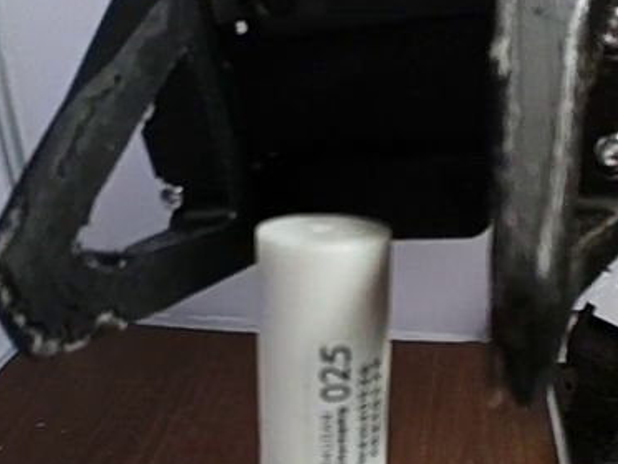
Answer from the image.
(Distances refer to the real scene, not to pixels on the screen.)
Input: Between the spot at pixel (202, 209) and the spot at pixel (607, 420), how far is it? Reply in plain English.
Output: Best guess: 0.512m.
Input: Tell me if the spot at pixel (202, 209) is beyond 0.07m from the camera.
Output: Yes.
Input: Give the depth of the spot at pixel (451, 265) relative to the camera. Reply in plain English.
Output: I'd estimate 0.697m.
Input: Is the spot at pixel (83, 131) less than 0.11m away from where the picture was taken?
Output: Yes.
